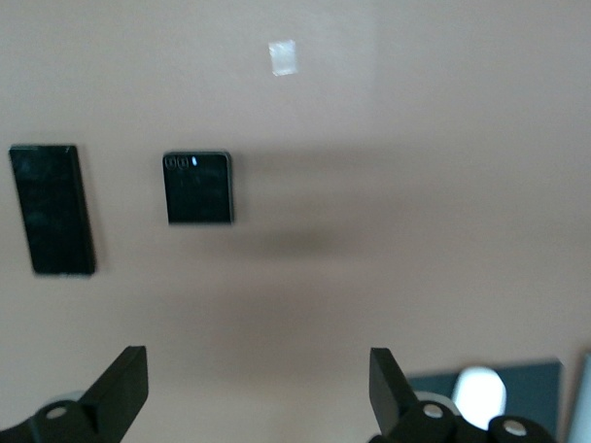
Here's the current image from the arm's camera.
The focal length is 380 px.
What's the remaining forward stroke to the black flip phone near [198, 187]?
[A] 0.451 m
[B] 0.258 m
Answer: [B]
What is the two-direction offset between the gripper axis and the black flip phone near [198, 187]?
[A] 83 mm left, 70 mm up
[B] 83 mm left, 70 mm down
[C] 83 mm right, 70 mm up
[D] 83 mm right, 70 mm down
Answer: [A]
